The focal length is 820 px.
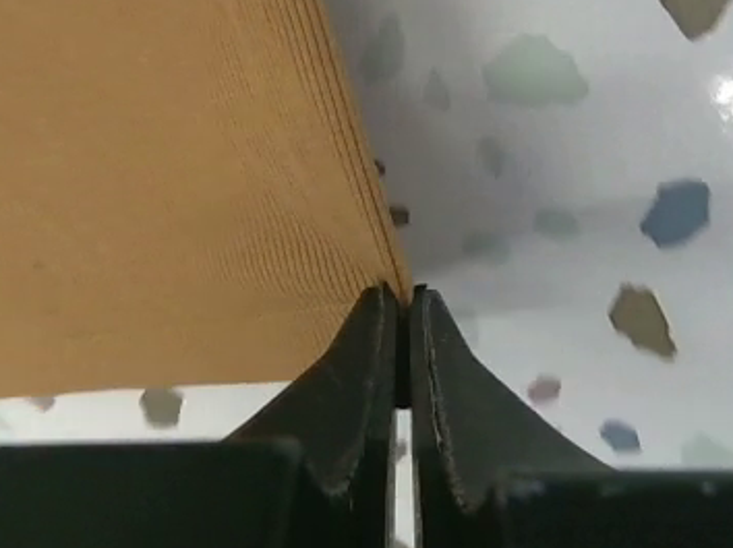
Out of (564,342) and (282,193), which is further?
(564,342)

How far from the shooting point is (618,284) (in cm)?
16.9

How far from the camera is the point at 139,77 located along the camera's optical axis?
145 mm

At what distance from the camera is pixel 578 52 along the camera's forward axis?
0.492 feet

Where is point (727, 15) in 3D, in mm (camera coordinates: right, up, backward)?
(65, 46, -139)

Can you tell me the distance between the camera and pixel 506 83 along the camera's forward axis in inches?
6.17

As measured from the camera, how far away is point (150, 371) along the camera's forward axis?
0.593 ft

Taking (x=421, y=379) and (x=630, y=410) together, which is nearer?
(x=421, y=379)

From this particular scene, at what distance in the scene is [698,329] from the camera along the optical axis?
0.169 metres

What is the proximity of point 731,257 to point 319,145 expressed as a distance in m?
0.086

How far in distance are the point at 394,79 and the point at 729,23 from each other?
64 mm

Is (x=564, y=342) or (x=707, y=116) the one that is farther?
(x=564, y=342)

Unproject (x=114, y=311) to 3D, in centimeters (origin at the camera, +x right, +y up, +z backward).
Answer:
(-5.2, -0.7, -17.2)

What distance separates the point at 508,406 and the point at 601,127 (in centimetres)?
8.3

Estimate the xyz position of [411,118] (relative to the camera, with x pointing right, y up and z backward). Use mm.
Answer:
(9, 32, -166)

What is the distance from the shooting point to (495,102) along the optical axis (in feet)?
0.521

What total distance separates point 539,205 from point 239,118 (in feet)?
0.209

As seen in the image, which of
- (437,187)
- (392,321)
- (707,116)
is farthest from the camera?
(437,187)

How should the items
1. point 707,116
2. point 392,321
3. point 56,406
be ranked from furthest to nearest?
point 56,406 > point 707,116 > point 392,321

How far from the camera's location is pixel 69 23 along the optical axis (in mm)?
144

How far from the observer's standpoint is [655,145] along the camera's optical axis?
154 millimetres

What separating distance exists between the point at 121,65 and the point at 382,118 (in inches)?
2.06

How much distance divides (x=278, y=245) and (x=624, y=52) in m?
0.074
